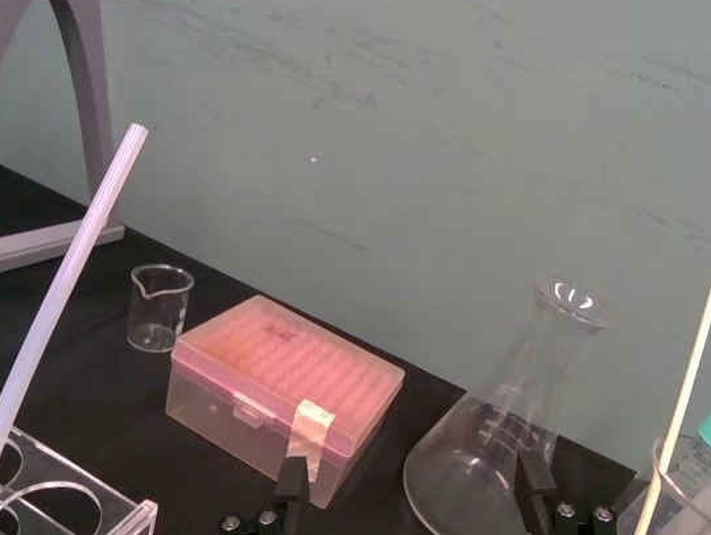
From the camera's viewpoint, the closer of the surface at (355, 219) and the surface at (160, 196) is the surface at (355, 219).
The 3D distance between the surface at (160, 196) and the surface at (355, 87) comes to 35.5 cm.
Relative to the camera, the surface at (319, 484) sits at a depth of 27.3 cm.
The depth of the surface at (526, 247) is 62.1 cm.
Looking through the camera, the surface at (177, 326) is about 35.7 cm away.
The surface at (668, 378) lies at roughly 59.2 cm from the camera.
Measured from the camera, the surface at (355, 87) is 65.2 cm away.
